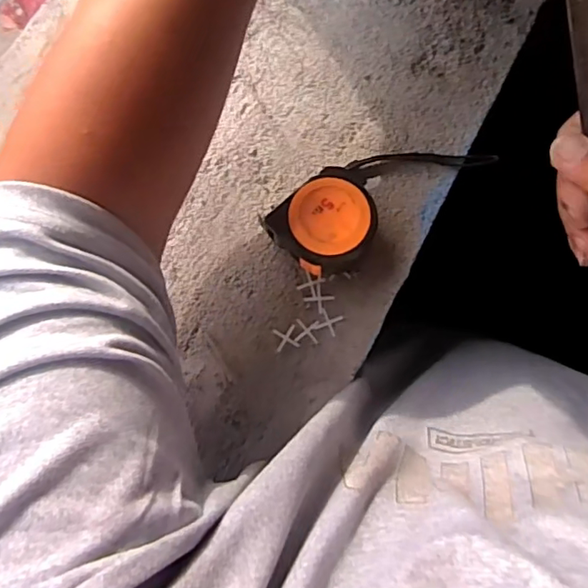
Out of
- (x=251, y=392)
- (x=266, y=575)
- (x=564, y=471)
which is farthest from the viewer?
(x=251, y=392)

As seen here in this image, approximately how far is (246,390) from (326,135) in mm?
203

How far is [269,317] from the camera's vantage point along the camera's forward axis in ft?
1.323

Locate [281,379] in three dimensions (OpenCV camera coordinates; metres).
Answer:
(-0.008, 0.058, 0.396)

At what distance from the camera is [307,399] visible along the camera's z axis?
394 mm

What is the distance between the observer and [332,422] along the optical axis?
1.138 feet

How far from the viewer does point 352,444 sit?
1.229 ft

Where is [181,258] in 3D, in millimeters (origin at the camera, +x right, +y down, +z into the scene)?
(-83, -27, 413)

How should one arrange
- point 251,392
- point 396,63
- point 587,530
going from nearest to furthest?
point 587,530
point 251,392
point 396,63

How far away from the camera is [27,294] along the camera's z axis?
0.247 m

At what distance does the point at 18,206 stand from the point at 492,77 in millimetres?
364

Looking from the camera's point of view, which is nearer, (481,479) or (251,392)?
(481,479)

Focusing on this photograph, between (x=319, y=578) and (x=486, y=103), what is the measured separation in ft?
1.166

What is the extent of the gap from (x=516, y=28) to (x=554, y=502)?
0.361 meters

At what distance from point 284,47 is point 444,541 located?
14.63 inches

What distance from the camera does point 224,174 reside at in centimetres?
42.7

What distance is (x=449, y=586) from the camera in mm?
245

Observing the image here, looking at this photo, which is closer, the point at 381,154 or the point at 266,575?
the point at 266,575

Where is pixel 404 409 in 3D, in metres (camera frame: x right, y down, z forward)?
(0.080, 0.081, 0.408)

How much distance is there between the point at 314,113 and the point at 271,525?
0.301 meters

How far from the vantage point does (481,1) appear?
0.444 metres

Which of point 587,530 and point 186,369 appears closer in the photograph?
point 587,530

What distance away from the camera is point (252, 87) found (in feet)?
1.440
